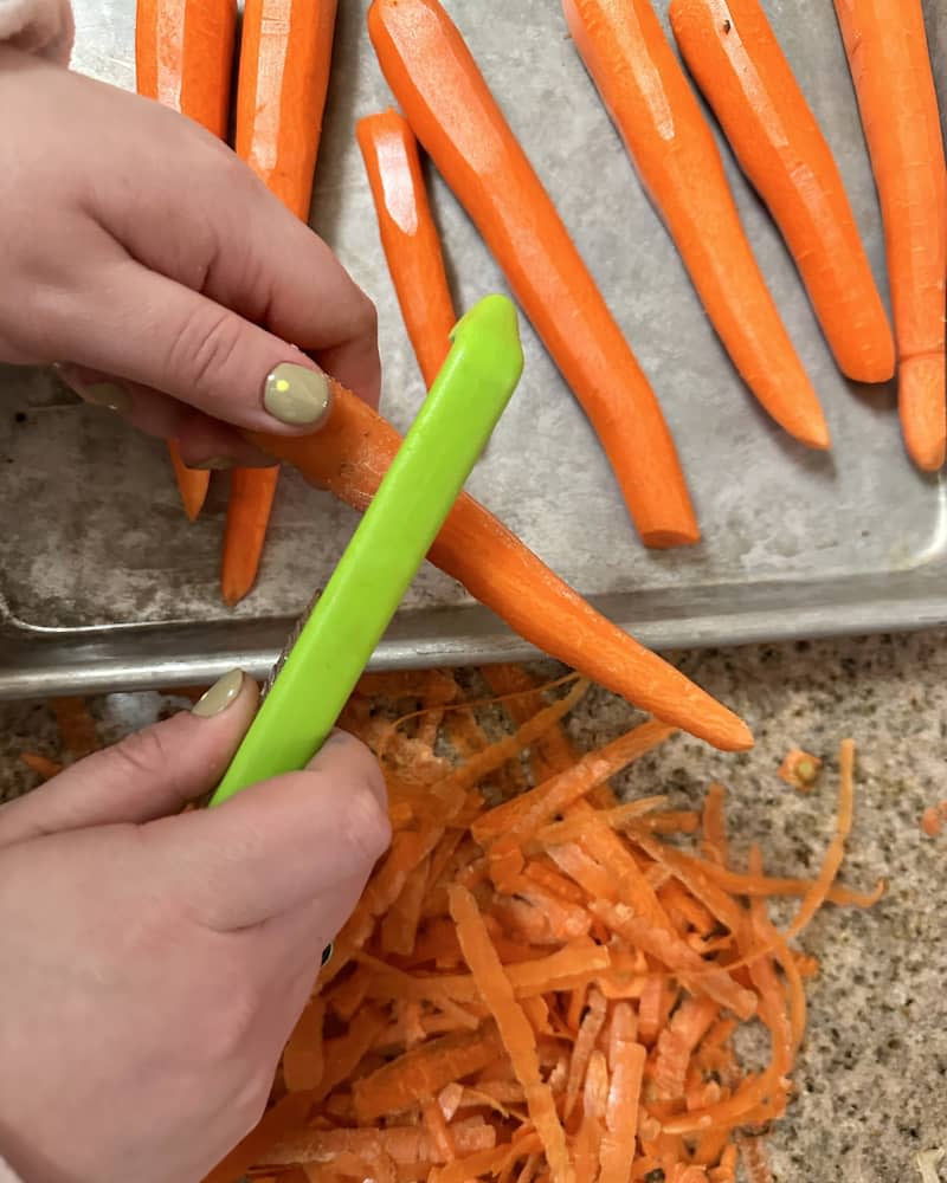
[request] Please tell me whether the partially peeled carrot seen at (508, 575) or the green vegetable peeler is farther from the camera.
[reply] the partially peeled carrot
